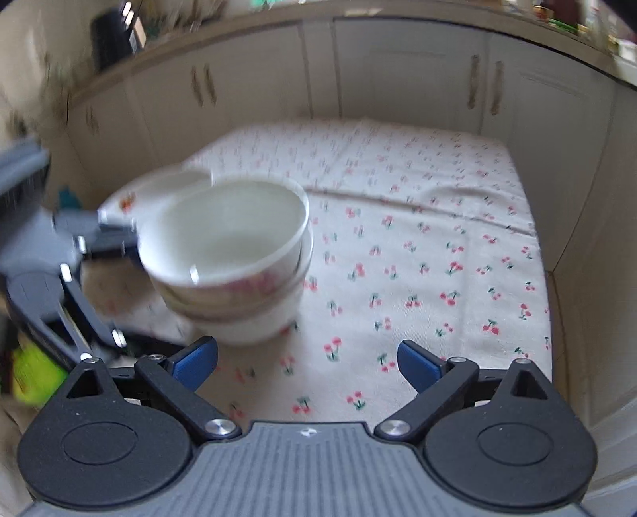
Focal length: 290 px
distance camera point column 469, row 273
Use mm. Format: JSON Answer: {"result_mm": 234}
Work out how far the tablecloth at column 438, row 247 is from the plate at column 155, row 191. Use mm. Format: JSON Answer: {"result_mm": 379}
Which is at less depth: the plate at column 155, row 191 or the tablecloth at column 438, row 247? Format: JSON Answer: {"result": "tablecloth"}
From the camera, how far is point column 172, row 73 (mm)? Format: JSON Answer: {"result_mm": 793}
